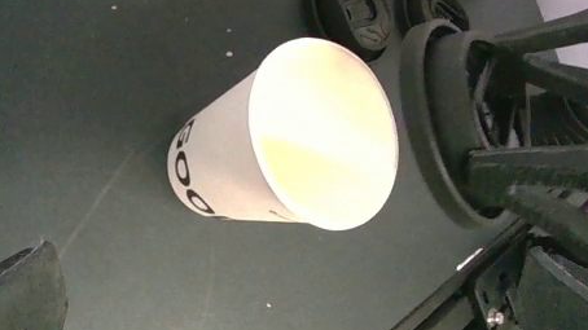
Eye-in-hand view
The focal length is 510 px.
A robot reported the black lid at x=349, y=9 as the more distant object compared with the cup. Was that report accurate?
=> yes
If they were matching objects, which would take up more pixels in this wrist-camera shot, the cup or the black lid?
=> the cup
